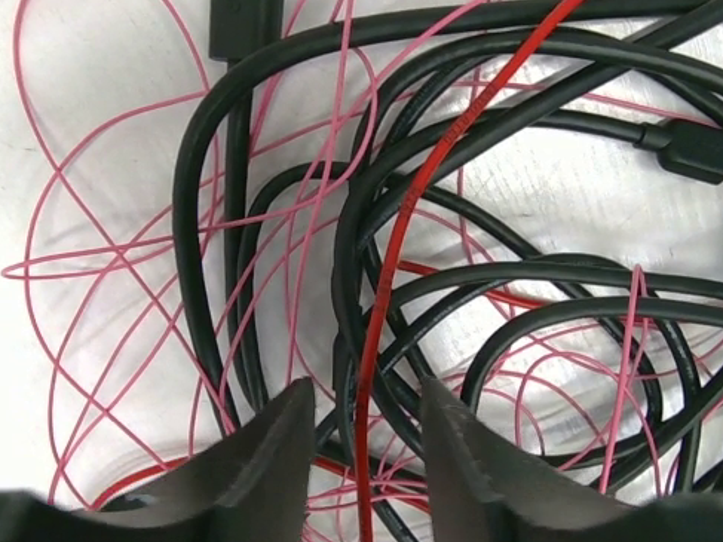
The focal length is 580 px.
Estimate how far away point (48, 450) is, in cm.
21.3
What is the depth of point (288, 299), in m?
0.191
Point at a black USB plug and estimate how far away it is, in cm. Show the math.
Location: (692, 150)
Edge pixels: (688, 176), (701, 123)
Apparent span = √((701 - 688)² + (176 - 123)²) = 55 px
Physical span ≈ 1.5 cm
Distance from the camera = focal length · physical span / apparent span = 580 · 1.5 / 55 = 15.8 cm
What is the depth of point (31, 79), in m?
0.169
